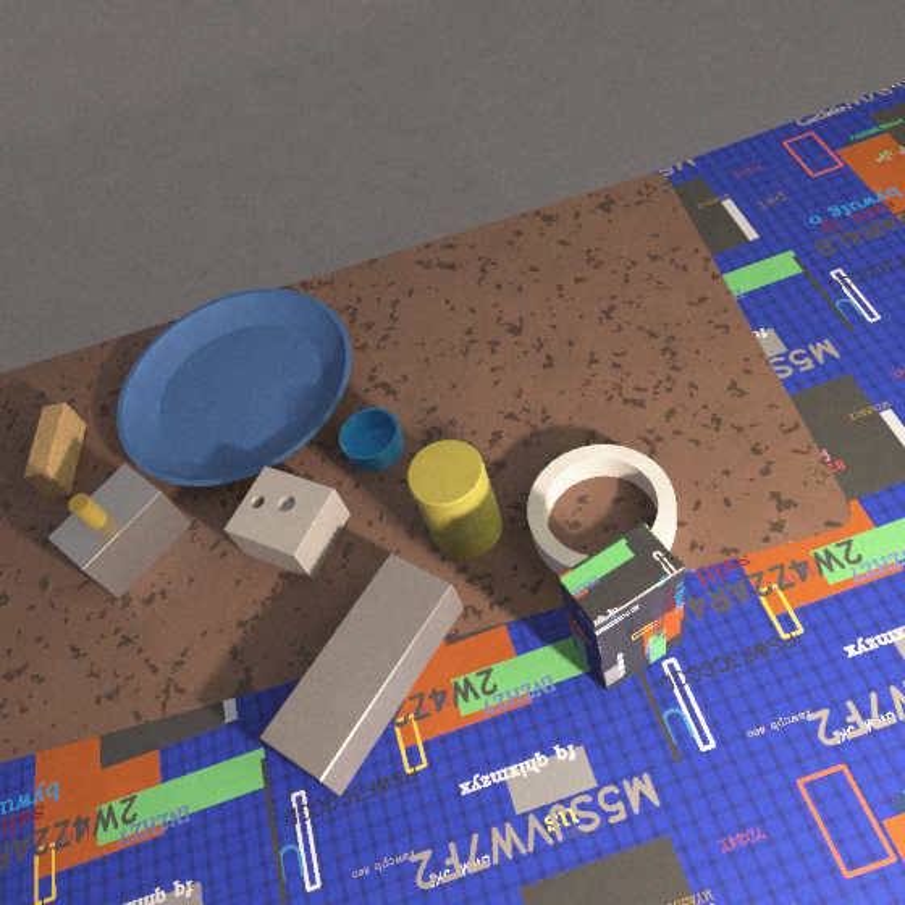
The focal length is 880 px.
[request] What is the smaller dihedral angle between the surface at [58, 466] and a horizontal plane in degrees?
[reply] 90°
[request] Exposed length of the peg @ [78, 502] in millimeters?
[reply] 25 mm
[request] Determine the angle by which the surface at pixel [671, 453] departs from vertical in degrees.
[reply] 90°
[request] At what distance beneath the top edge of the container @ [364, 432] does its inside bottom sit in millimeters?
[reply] 20 mm
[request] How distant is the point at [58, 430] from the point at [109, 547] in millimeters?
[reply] 151 mm
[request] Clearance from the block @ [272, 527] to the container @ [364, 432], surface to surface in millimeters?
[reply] 35 mm
